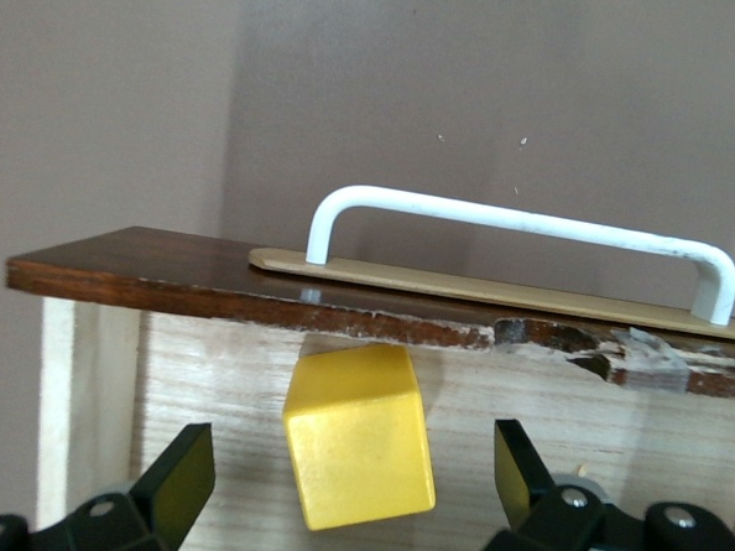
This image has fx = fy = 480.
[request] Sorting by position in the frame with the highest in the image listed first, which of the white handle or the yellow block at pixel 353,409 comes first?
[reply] the white handle
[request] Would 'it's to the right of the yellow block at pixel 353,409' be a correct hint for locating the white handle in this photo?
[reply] yes
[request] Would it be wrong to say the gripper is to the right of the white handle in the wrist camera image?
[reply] yes
